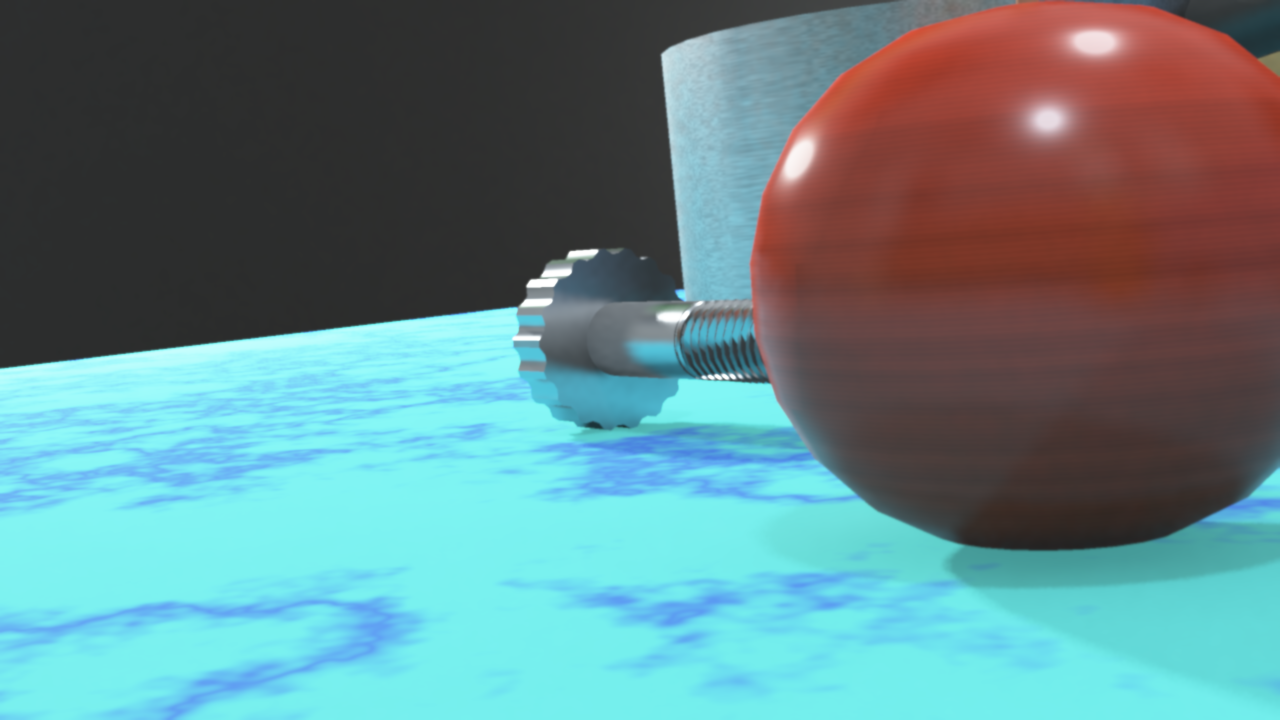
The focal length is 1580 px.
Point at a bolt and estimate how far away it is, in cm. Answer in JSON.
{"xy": [625, 339], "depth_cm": 31.6}
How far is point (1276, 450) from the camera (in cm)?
16.4
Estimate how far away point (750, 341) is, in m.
0.28
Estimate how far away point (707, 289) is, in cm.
45.5
